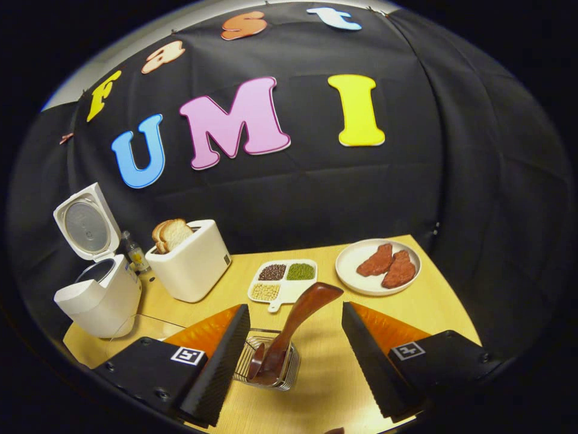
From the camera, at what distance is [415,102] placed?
1.550 feet

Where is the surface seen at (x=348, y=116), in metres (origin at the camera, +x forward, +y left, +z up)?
(0.521, -0.187, 0.366)

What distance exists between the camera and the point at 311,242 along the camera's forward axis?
0.70 m

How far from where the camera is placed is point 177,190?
2.112 feet

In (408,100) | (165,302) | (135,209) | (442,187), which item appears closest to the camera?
(165,302)

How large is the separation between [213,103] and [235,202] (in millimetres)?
412

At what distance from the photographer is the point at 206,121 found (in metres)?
0.54

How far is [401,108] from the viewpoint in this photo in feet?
1.61

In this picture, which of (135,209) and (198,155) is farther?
(135,209)

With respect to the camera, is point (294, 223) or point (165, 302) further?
point (294, 223)

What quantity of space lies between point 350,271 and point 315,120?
503mm

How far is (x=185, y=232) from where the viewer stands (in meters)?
0.45

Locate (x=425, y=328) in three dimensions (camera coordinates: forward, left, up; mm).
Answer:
(209, -225, -207)

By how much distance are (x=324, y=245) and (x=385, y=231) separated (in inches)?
9.46

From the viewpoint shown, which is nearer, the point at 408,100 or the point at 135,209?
the point at 408,100

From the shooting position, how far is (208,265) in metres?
0.46

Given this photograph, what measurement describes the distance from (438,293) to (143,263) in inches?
35.76

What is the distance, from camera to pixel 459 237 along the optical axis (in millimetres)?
520

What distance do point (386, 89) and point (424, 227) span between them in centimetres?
61.9

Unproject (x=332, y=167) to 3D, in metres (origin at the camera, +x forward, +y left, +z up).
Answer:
(0.589, -0.138, 0.180)

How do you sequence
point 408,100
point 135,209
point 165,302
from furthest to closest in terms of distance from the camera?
point 135,209 > point 408,100 > point 165,302

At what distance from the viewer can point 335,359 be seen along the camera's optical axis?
212mm

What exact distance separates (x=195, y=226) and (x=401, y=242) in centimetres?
57.4
